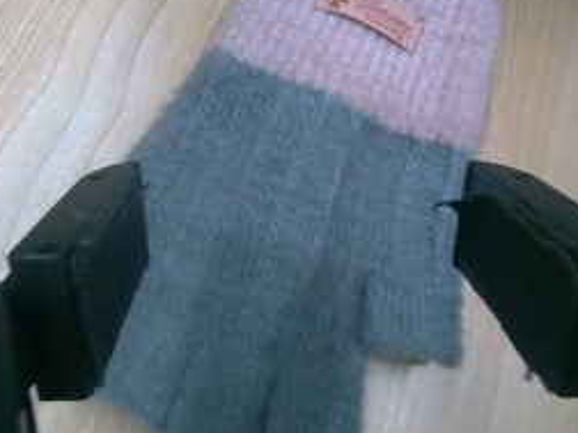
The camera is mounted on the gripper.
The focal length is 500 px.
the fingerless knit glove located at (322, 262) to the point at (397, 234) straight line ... 0.024 m
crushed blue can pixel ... crushed blue can not visible
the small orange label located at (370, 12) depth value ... 0.144 m
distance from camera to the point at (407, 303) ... 0.143 m
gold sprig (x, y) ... not in the image
